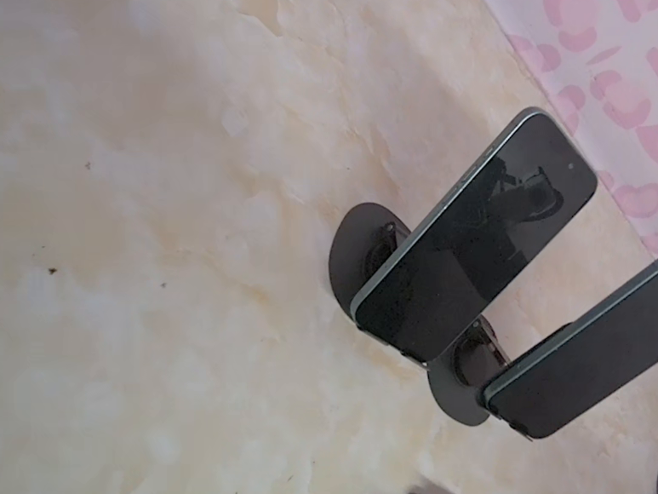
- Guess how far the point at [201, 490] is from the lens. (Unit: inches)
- 11.0 in
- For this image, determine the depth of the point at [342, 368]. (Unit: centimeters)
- 34.6 cm
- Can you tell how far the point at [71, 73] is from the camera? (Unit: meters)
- 0.289 m
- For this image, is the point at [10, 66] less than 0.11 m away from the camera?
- No
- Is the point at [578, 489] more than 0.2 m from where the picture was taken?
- Yes
